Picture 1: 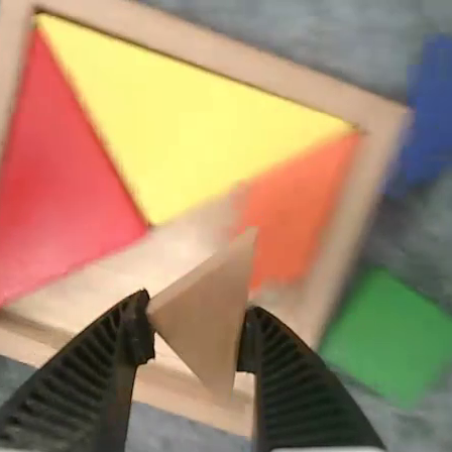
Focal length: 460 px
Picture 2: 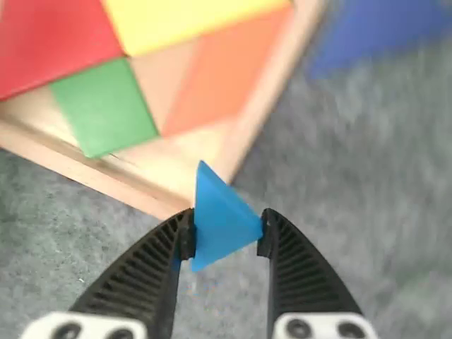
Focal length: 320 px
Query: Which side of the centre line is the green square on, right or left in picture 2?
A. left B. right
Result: A.
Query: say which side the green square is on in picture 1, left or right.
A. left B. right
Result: B.
